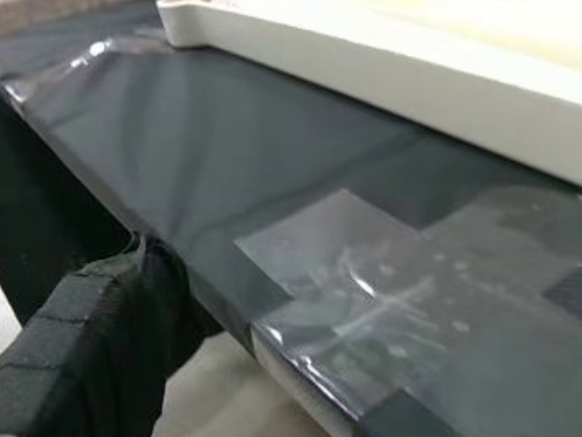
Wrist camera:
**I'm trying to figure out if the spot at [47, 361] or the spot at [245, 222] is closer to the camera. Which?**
The spot at [47, 361].

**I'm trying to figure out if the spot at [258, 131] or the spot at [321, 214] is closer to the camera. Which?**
The spot at [321, 214].

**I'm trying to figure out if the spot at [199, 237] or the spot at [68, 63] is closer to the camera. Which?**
The spot at [199, 237].

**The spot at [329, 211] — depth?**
10.9 in.

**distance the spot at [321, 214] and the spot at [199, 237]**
2.0 in.

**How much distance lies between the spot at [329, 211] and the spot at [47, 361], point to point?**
8.2 in.

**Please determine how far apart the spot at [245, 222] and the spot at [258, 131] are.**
3.8 in.

